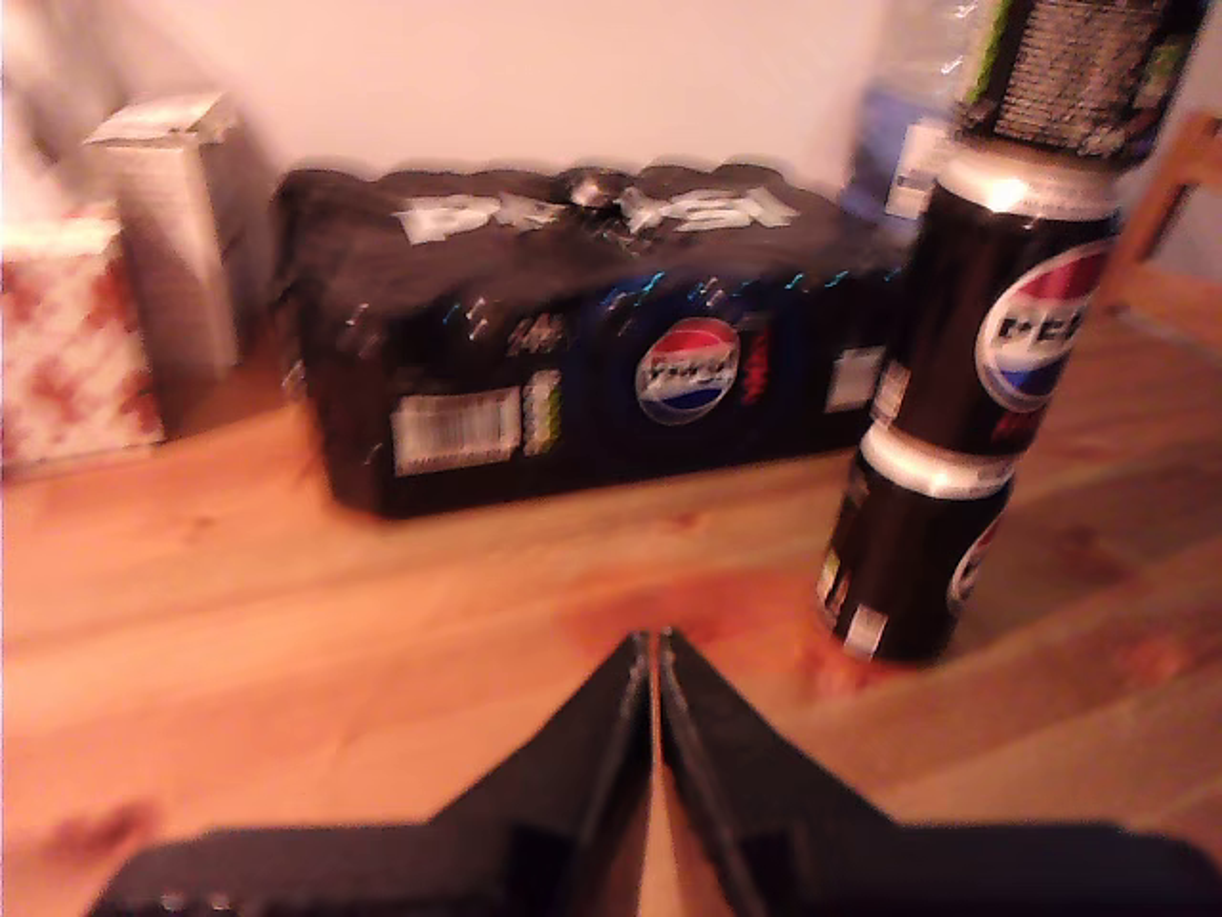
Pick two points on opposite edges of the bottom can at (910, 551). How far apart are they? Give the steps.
Actual size ~ 6.0 cm
Edge pixels: (835, 528), (975, 571)
Size in pixels = sqrt((975 - 835)**2 + (571 - 528)**2) = 146 px
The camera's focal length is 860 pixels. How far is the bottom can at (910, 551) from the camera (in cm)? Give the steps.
Depth = focal length * actual size / size in pixels = 860 * 6.0 / 146 = 35.3 cm
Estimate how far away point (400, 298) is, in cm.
41.0
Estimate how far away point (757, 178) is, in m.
0.657
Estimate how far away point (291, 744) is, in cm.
33.6
